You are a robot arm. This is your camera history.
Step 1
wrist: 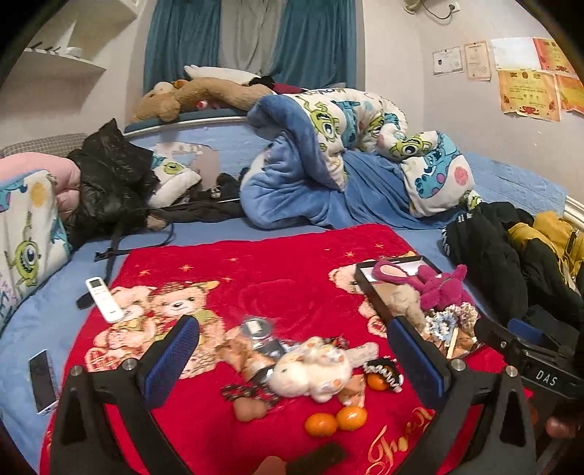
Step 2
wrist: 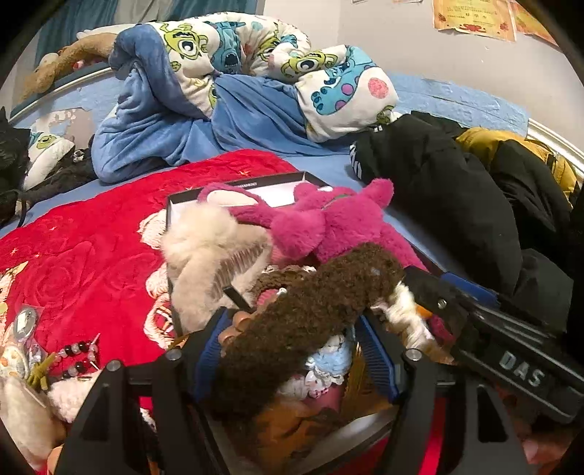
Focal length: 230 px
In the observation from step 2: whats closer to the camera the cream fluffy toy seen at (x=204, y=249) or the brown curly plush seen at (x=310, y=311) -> the brown curly plush
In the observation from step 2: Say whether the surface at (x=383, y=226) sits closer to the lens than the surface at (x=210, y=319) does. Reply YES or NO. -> NO
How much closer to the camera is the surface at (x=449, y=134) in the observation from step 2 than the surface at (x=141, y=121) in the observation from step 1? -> 56.1 centimetres
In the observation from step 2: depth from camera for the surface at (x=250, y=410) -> about 7.8 centimetres
